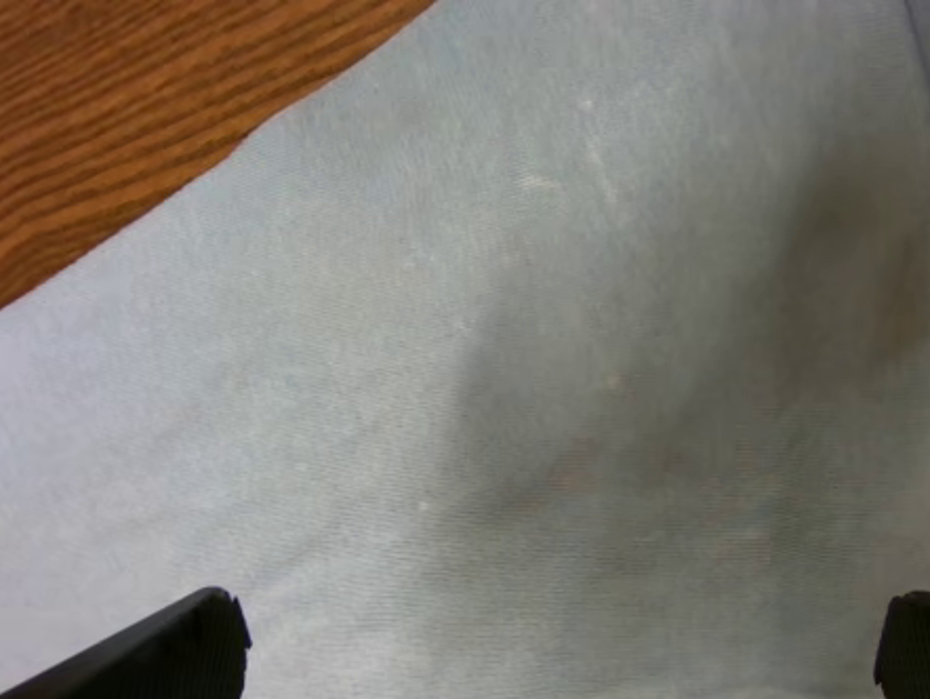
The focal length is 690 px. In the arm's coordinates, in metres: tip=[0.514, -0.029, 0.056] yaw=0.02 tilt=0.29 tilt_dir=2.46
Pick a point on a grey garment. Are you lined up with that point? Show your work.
Grey garment: pixel (602, 365)
Where the gripper would land: (622, 472)
Offset right in the picture ≈ -0.005 m
Offset up in the picture ≈ 0.024 m
Picture right, in the arm's axes = (cos(yaw), sin(yaw)) = (cos(0.02), sin(0.02)) = (1.000, 0.020)
Picture up, in the arm's axes = (-sin(yaw), cos(yaw)) = (-0.020, 1.000)
Move = offset right × picture right + offset up × picture up = -0.005 × (1.000, 0.020) + 0.024 × (-0.020, 1.000) = (-0.005, 0.024) m
New position = tip + move = (0.514, -0.029) + (-0.005, 0.024) = (0.509, -0.005) m
Distance to move = √((-0.005)² + 0.024²) = 0.025 m
Lined up (within 0.02 m)? 0.025 ≥ 0.02, so no
